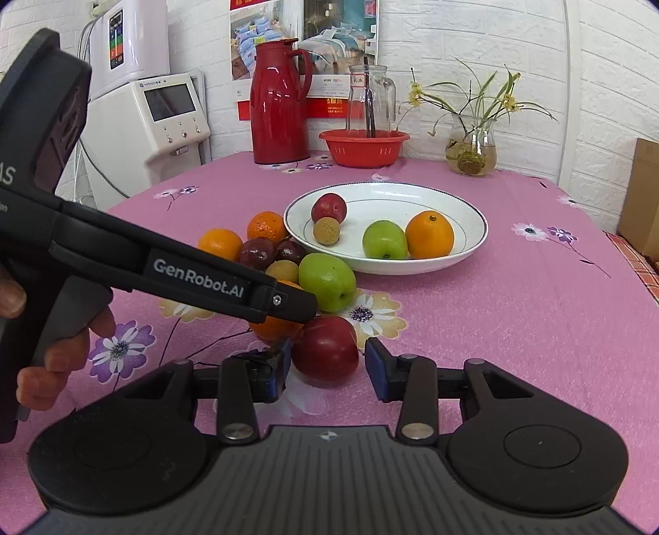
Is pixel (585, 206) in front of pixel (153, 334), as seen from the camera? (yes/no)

No.

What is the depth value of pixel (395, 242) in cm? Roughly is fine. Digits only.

23

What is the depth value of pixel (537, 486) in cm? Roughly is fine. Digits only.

3

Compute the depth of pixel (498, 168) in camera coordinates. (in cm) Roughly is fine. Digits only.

60

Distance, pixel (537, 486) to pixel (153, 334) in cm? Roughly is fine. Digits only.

24

